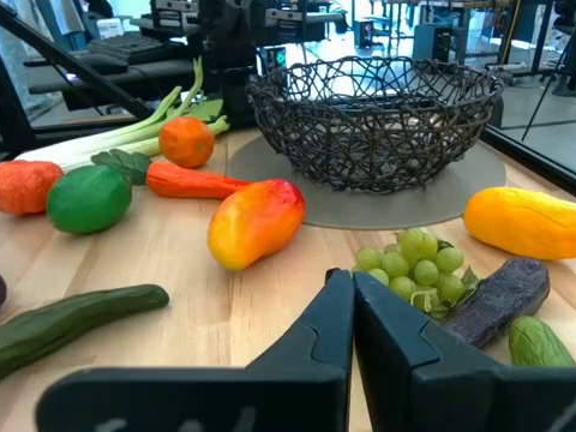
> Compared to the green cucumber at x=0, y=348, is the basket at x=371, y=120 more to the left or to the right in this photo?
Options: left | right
right
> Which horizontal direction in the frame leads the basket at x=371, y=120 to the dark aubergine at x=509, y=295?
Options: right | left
right
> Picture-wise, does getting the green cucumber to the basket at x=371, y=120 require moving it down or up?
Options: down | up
up
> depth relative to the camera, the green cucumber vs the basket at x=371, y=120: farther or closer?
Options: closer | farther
closer
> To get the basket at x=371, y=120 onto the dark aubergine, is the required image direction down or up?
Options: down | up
down
